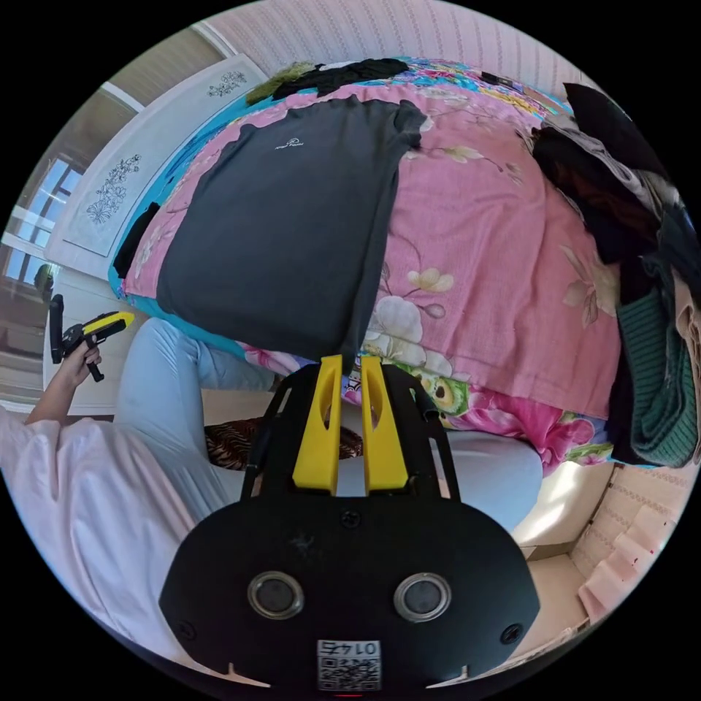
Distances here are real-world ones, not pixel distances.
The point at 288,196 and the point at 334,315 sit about 19.0 cm from each other.
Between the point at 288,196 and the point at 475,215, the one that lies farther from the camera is the point at 288,196.
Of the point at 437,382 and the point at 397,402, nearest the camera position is the point at 397,402.
